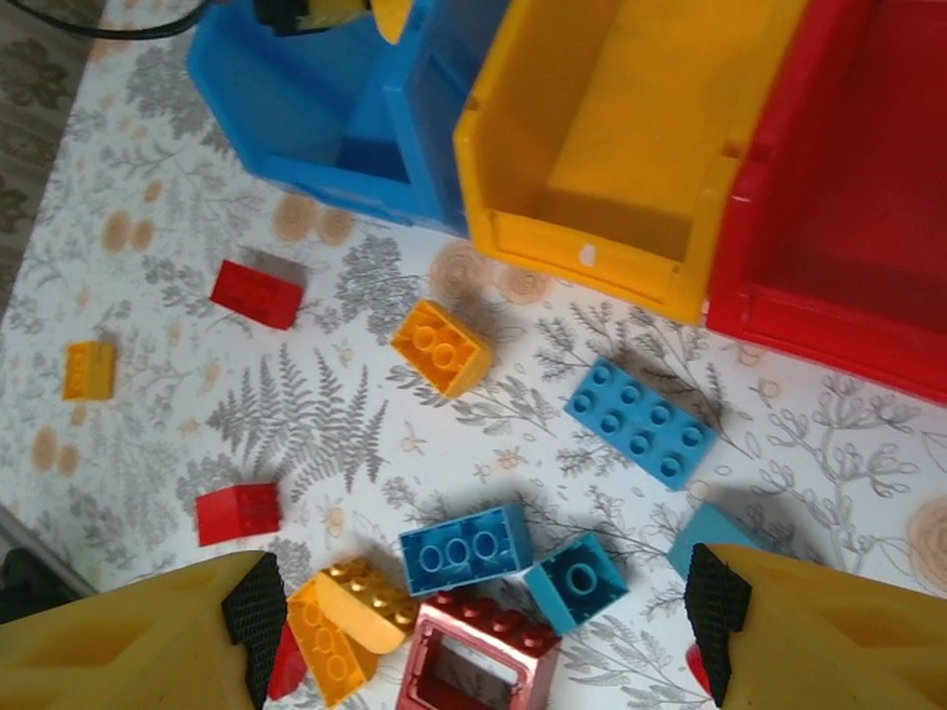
Could a parallel gripper set to 0.07 meters close around the blue flat lego? (Y/N)

Y

What would a ruler say the blue flat lego is, lengthwise, in meters?

0.063 meters

Order the blue flat lego and the red container by distance to the camera: which is closest?

the red container

How far away from the viewer does the orange brick sit, in meters?

0.305 meters

